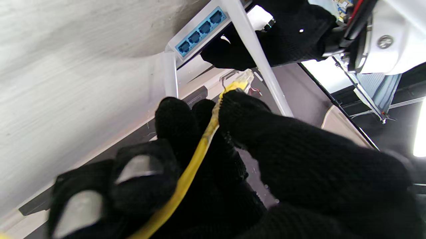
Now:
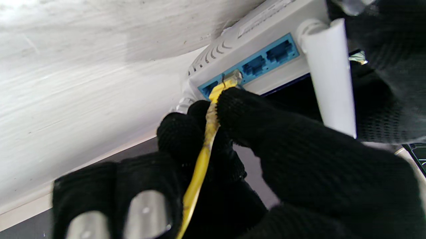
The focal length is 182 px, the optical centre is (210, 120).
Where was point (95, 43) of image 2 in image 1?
[81, 26]
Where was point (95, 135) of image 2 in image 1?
[67, 138]
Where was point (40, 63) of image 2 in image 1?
[34, 47]
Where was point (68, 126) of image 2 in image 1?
[43, 125]
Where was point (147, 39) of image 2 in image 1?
[123, 22]
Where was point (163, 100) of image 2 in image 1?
[132, 91]
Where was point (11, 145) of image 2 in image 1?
out of view
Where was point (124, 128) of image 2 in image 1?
[94, 128]
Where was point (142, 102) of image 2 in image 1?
[113, 94]
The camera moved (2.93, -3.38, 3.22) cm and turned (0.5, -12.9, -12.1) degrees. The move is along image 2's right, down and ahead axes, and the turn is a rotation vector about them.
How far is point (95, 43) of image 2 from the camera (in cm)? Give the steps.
In image 1: (81, 26)
Lens distortion: small
With the camera's turn undone = (81, 26) rotated by (-0.5, 12.9, 12.1) degrees = (154, 20)
Shift in x = 154 − 95 = 59 px
Pixels from centre = 154 − 210 = -56 px
Depth = (focal length × move right − pixels from centre × move ahead) ÷ shift = (182 × 2.93 − (-56) × 3.22) ÷ 59 = (533.26 − (-180.32)) ÷ 59 = 713.58 ÷ 59 = 12.1 cm
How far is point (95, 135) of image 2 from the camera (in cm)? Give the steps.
In image 1: (67, 138)
Lens distortion: small
With the camera's turn undone = (67, 138) rotated by (-0.5, 12.9, 12.1) degrees = (123, 115)
Shift in x = 123 − 95 = 28 px
Pixels from centre = 123 − 210 = -87 px
Depth = (focal length × move right − pixels from centre × move ahead) ÷ shift = (182 × 2.93 − (-87) × 3.22) ÷ 28 = (533.26 − (-280.14)) ÷ 28 = 813.4 ÷ 28 = 29.1 cm
